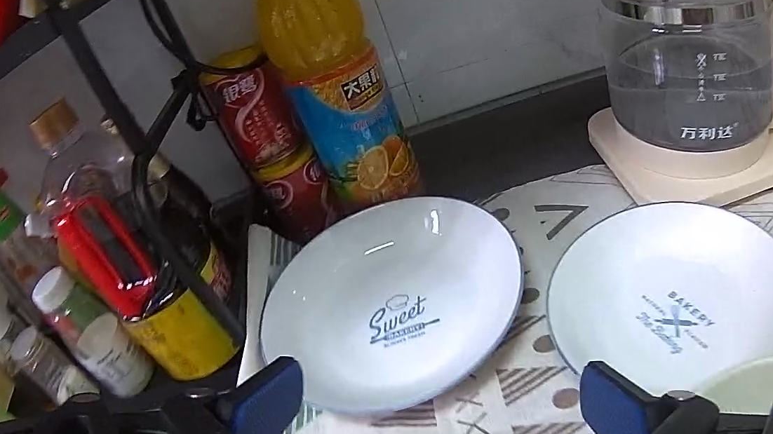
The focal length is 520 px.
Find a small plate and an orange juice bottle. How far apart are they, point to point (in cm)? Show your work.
Small plate: pixel (669, 292), depth ≈ 33.1 cm
Orange juice bottle: pixel (311, 19), depth ≈ 34.2 cm
Offset in the image plane ≈ 31.4 cm
Depth offset = 34.2 - 33.1 = 1.1 cm
Total distance = √(offset in the image plane² + depth offset²) = √(31.4² + 1.1²) = 31.4 cm
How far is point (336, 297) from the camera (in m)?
0.408
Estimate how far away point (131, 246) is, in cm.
31.3
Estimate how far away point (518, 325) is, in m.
0.355
